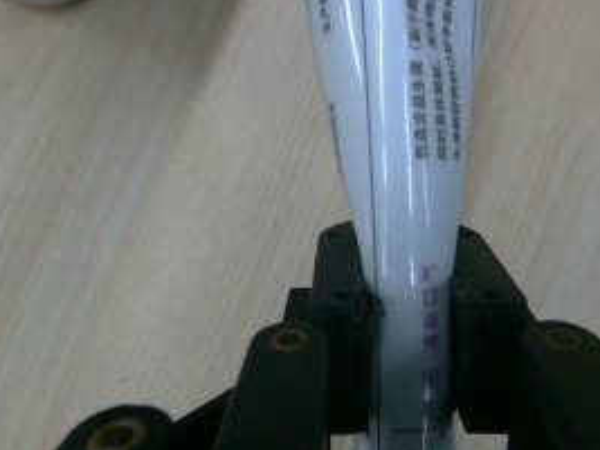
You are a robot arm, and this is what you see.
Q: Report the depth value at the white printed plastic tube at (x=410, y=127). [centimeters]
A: ~6.9 cm.
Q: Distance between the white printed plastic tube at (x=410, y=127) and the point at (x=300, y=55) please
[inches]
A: ~3.5 in.
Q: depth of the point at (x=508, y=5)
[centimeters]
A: ~14.1 cm.
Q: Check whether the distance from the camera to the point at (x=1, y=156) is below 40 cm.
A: Yes.
